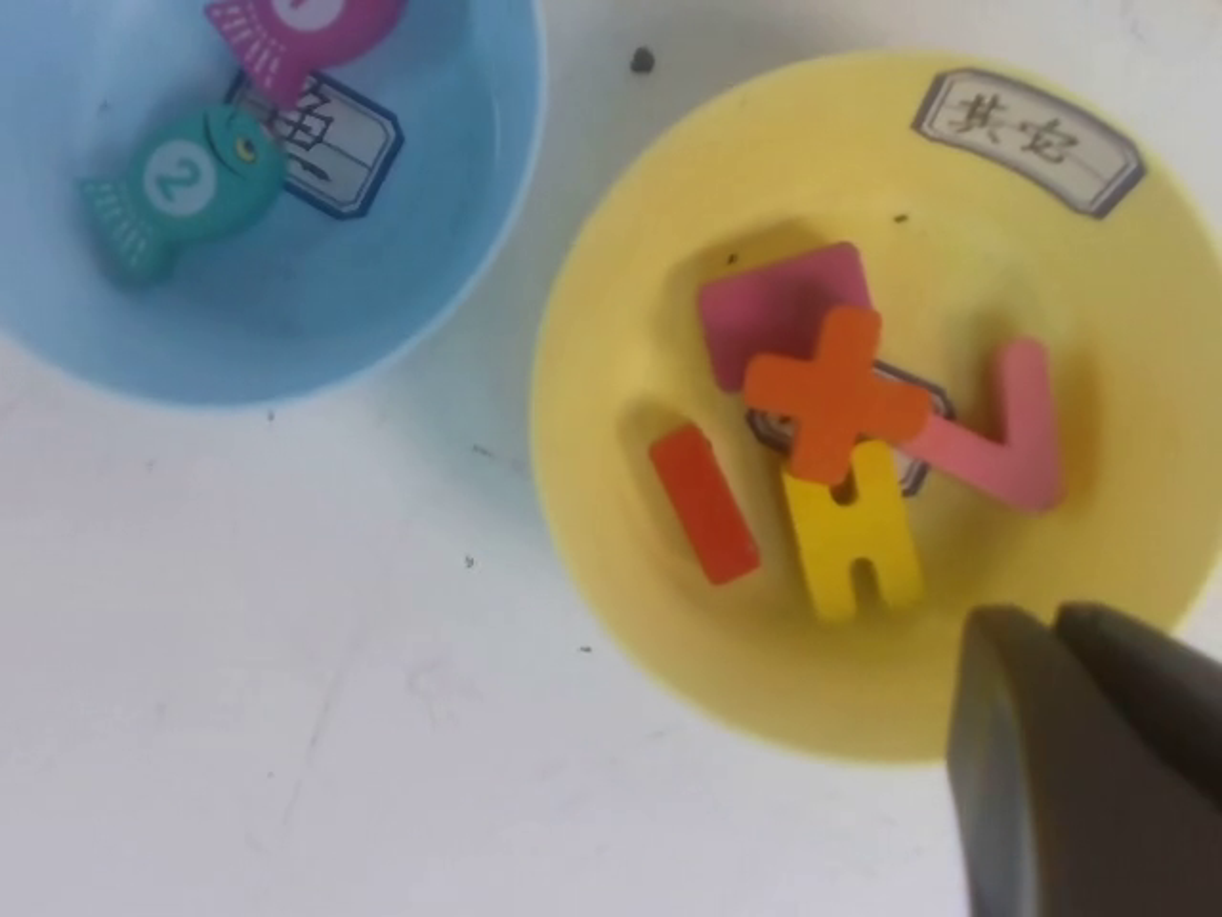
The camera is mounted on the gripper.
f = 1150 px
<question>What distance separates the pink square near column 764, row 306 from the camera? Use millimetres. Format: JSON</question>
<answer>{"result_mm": 231}</answer>
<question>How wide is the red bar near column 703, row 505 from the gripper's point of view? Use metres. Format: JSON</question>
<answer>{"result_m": 0.012}</answer>
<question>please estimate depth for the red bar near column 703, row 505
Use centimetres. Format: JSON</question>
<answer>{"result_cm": 24.0}</answer>
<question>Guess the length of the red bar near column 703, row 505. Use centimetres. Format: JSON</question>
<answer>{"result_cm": 3.3}</answer>
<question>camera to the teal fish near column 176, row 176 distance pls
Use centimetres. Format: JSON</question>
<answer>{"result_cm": 24.2}</answer>
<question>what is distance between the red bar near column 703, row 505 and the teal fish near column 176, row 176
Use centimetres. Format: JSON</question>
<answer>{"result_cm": 12.9}</answer>
